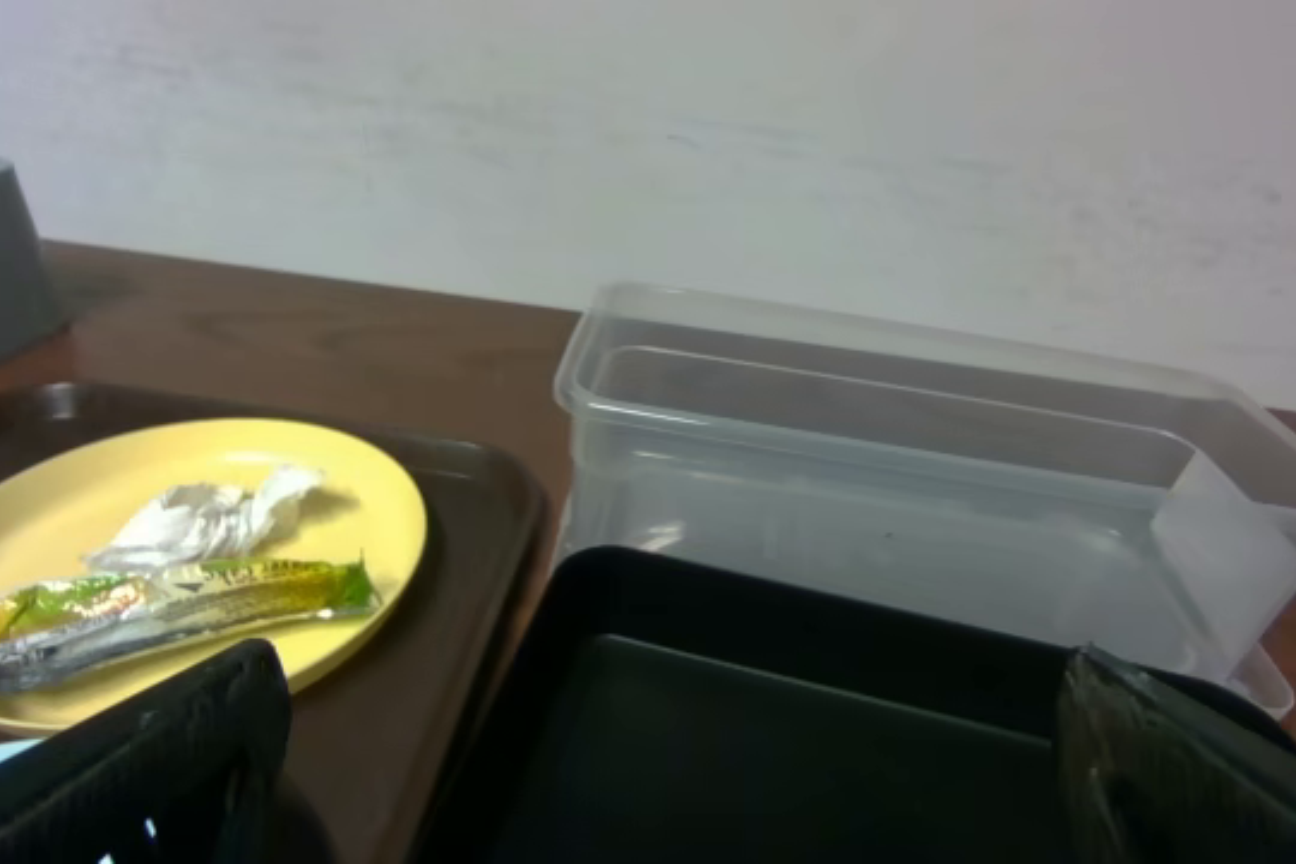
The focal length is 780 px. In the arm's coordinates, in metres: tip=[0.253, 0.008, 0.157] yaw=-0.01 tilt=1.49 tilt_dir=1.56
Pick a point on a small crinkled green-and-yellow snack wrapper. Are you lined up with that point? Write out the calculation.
Small crinkled green-and-yellow snack wrapper: pixel (152, 610)
Spot straight below the gripper: below the image
Offset right in the image ≈ -0.174 m
Offset up in the image ≈ 0.144 m
Image right, in the arm's axes = (cos(yaw), sin(yaw)) = (cos(-0.01), sin(-0.01)) = (1.000, -0.010)
Image up, in the arm's axes = (-sin(yaw), cos(yaw)) = (0.010, 1.000)
Move = offset right × image right + offset up × image up = -0.174 × (1.000, -0.010) + 0.144 × (0.010, 1.000) = (-0.173, 0.146) m
Goal = tip + move = (0.253, 0.008) + (-0.173, 0.146) = (0.080, 0.154) m
Length of the move = √((-0.173)² + 0.146²) = 0.226 m
Lined up (within 0.02 m)? 0.226 ≥ 0.02, so no
